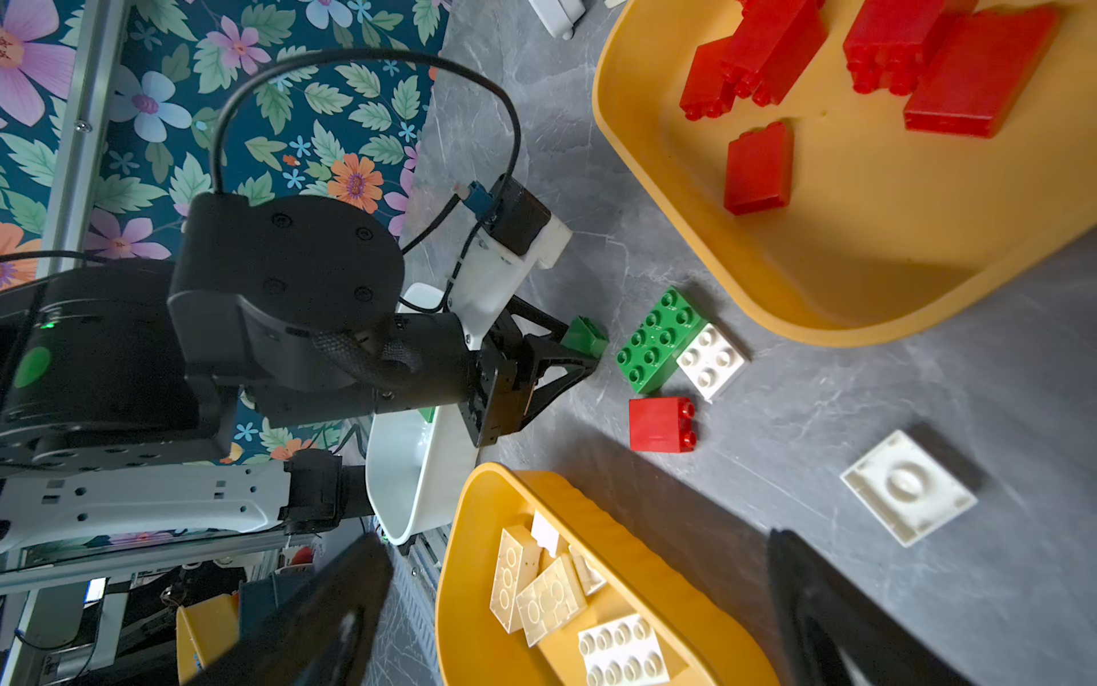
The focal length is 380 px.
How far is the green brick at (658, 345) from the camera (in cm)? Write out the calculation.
Real span ≈ 6.3 cm
Endpoints: (630, 382), (691, 303)
Apparent span = √((691 − 630)² + (382 − 303)²) = 100 px
Depth = focal length × real span ÷ apparent span = 380 × 6.3 ÷ 100 = 23.9 cm
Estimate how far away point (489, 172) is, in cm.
49.8
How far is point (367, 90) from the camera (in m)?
0.712
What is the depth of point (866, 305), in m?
0.185
